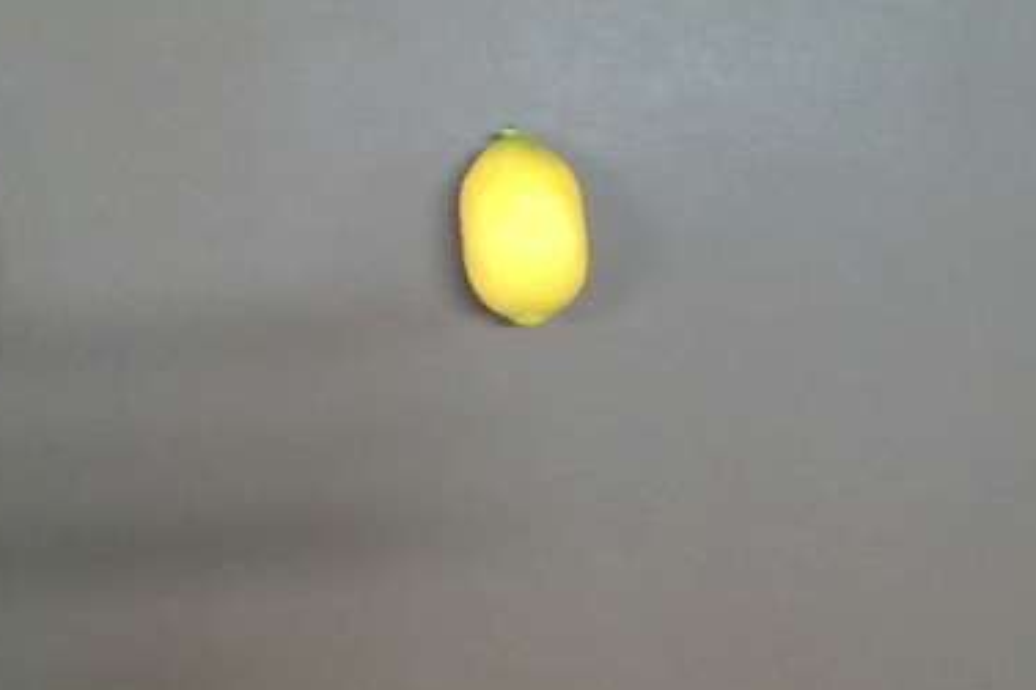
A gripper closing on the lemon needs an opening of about 0.06 meters.
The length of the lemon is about 0.09 meters.
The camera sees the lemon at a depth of 0.49 meters.
